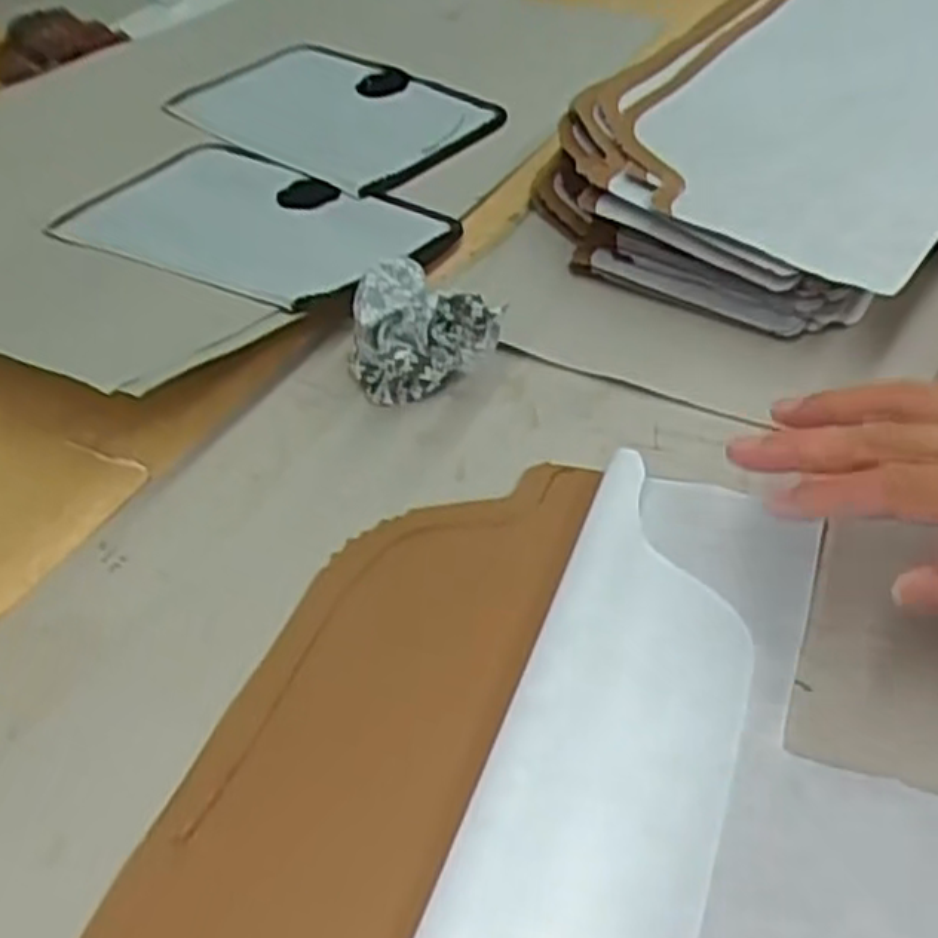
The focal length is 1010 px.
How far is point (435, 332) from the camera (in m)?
0.480
